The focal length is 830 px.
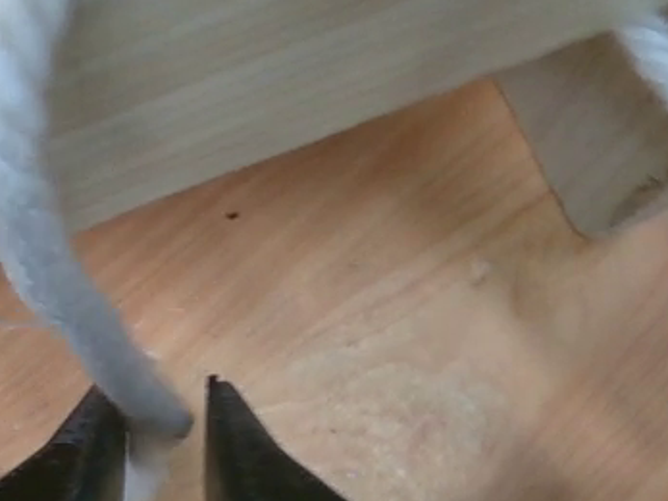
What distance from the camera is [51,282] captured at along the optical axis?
0.075 meters

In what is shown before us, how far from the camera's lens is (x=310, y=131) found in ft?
0.347

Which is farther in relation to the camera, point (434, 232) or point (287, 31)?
point (434, 232)

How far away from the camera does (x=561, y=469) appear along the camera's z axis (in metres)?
0.177

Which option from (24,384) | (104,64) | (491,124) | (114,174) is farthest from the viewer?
(491,124)

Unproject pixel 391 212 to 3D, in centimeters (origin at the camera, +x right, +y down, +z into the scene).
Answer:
(1.2, -0.8, 19.0)

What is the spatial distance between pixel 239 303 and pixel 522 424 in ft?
0.208

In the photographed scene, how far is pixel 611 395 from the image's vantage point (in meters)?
0.182

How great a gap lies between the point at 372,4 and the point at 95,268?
11.5 centimetres

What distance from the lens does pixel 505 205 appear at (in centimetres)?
19.2

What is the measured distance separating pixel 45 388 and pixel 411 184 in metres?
0.092

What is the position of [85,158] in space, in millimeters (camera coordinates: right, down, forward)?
(-25, -9, 83)

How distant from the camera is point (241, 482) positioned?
0.094m

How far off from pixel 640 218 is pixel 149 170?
115mm

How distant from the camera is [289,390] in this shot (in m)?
0.176

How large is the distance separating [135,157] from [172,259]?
0.311 feet

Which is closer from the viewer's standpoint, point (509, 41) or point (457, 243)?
point (509, 41)

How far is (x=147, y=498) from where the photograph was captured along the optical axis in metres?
0.153

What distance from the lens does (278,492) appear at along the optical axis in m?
0.093

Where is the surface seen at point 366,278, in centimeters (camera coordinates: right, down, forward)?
(0.6, 0.6, 18.5)

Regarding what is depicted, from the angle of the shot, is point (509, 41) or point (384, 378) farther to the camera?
point (384, 378)

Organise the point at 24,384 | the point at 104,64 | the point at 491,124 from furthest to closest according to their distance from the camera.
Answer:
the point at 491,124 → the point at 24,384 → the point at 104,64
